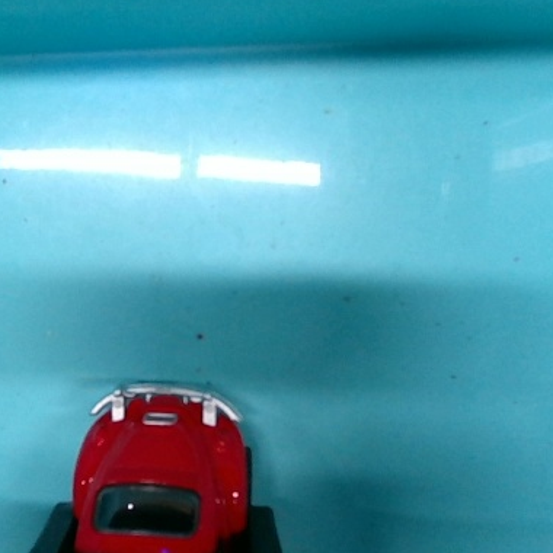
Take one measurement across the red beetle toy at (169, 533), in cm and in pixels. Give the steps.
Physical size ≈ 3.8 cm
Edges: (77, 532), (240, 534)
Apparent size = sqrt((240 - 77)^2 + (534 - 532)^2) = 163 px
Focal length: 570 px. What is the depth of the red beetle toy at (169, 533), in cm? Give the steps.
Depth = focal length * physical size / apparent size = 570 * 3.8 / 163 = 13.3 cm
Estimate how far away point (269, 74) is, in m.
0.14
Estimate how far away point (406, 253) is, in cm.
14.9
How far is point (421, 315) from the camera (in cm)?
15.2
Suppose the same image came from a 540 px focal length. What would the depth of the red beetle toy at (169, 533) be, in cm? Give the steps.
Depth = focal length * physical size / apparent size = 540 * 3.8 / 163 = 12.6 cm
